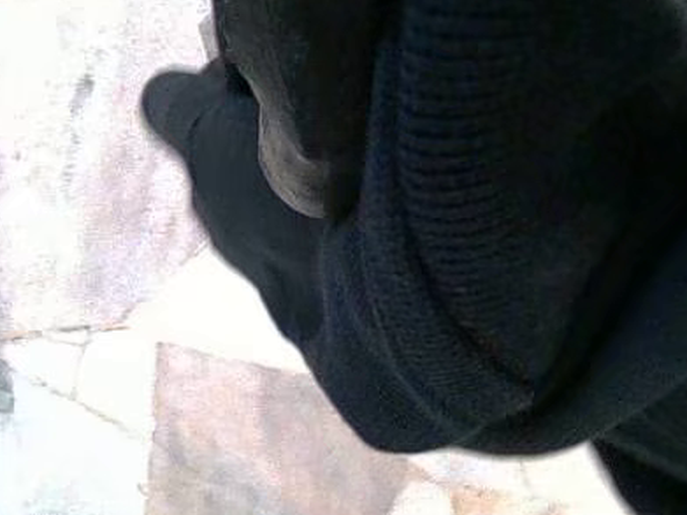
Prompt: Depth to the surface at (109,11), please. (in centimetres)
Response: 60 centimeters

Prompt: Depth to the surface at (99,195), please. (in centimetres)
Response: 66 centimeters

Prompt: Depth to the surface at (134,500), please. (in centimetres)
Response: 77 centimeters

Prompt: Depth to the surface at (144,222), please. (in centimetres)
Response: 67 centimeters

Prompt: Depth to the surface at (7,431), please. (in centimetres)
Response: 74 centimeters

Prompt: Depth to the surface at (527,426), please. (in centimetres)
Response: 8 centimeters

